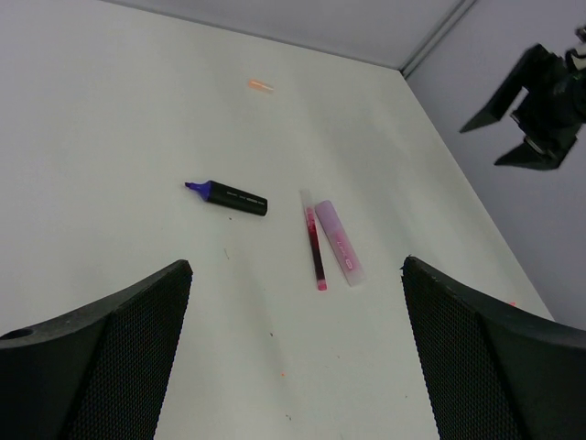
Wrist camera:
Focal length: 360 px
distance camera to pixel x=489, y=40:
75.9 centimeters.
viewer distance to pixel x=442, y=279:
11.7 centimeters.
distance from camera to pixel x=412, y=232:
57.2 centimeters.
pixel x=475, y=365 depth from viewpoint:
8.8 centimeters.
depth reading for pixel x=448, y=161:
75.7 centimeters.
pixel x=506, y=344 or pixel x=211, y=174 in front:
Pixel x=506, y=344.
